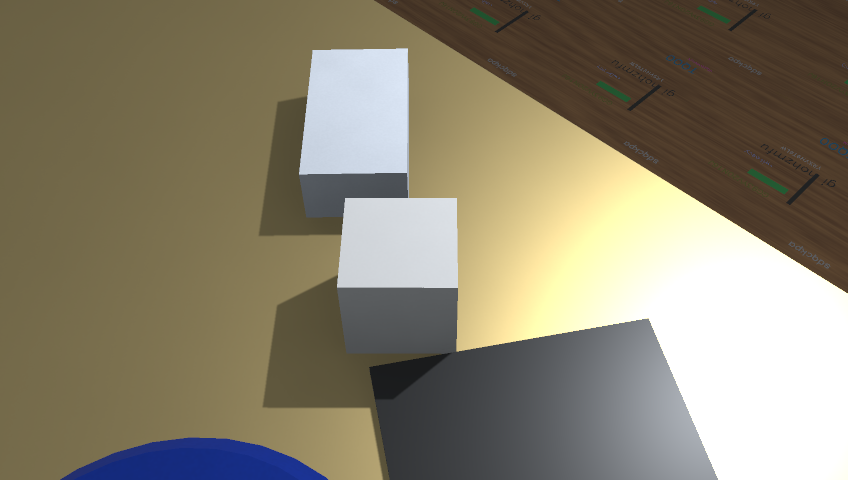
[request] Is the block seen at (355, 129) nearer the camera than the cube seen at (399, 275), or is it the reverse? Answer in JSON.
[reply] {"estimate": "cube"}
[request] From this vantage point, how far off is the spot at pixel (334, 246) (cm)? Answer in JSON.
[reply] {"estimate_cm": 32.2}
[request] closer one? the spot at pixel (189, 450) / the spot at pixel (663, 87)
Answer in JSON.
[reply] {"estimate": "spot at pixel (189, 450)"}
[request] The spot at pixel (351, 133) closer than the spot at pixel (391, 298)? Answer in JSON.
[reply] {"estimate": false}
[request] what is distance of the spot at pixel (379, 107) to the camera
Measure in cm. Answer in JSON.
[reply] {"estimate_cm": 33.5}
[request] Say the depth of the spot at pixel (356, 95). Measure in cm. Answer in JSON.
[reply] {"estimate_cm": 34.0}
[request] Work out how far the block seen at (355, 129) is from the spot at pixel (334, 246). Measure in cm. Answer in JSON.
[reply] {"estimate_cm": 4.3}
